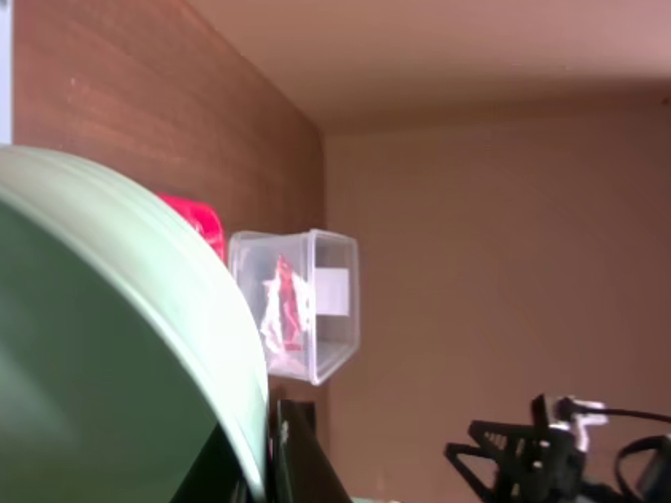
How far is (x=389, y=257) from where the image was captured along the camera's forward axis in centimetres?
110.6

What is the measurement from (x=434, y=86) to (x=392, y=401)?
64.1cm

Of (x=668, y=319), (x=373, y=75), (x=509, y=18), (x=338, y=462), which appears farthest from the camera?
(x=338, y=462)

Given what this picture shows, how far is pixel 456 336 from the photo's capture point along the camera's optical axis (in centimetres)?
107.8

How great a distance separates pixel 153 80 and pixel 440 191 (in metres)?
0.726

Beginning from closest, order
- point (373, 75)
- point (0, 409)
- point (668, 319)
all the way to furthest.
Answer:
point (0, 409) → point (373, 75) → point (668, 319)

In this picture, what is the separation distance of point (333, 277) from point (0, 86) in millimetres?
739

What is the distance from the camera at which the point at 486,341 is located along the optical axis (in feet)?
3.494

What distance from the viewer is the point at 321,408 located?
3.447ft

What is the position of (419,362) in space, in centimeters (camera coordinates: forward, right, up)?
(109.8, 17.0, -22.7)

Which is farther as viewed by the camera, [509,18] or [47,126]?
[509,18]

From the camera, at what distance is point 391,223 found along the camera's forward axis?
1102 mm

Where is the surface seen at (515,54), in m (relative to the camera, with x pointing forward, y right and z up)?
(0.726, 0.240, 0.266)

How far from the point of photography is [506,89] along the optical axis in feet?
2.831

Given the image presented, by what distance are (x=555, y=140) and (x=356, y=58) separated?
1.628 feet

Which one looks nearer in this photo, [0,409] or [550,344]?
[0,409]

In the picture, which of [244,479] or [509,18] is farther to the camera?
[509,18]

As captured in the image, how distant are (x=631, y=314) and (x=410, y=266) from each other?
0.397 metres

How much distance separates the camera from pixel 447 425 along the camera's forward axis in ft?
3.573

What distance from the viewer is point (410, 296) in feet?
3.605

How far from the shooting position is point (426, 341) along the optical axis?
1094 mm

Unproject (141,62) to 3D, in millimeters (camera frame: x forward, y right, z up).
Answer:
(432, -170, 166)

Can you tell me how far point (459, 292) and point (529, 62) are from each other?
0.467m
